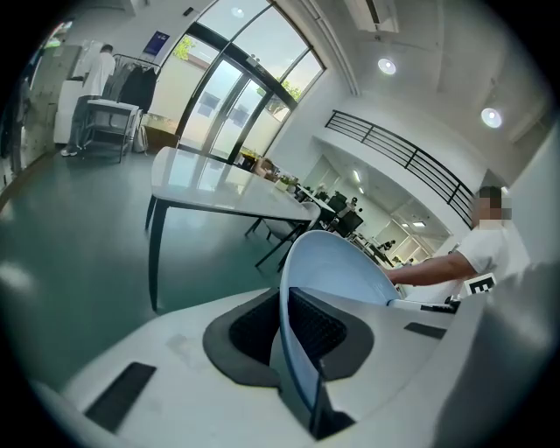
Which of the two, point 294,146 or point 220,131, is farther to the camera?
point 294,146

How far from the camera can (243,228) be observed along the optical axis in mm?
1664

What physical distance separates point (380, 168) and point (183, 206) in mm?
4255

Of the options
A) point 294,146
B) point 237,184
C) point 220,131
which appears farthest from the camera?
point 294,146

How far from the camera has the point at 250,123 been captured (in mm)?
3003

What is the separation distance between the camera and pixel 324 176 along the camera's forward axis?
6.478 metres

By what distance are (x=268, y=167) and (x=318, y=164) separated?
299.0 centimetres

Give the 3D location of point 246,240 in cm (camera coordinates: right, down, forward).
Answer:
(-43.3, 19.3, 152.4)

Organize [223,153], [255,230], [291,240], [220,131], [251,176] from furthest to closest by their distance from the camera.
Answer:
[223,153], [220,131], [255,230], [291,240], [251,176]

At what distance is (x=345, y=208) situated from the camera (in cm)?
330.2

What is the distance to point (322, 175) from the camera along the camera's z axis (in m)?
6.335

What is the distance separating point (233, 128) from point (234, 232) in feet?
9.824

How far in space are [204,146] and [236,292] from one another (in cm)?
341.9

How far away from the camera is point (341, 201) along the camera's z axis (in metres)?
3.340

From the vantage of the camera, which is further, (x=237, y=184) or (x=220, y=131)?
(x=220, y=131)

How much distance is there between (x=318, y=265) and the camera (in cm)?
16.1

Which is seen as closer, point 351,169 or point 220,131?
point 220,131

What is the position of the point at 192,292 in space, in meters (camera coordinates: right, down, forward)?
(-0.623, 0.478, 0.752)

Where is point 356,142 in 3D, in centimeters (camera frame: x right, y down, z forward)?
(228.1, -254.0, 340.3)

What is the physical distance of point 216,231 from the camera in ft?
4.391

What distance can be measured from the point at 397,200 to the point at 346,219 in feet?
10.486

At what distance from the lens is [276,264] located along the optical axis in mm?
1507

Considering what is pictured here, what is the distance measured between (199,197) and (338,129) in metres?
5.106
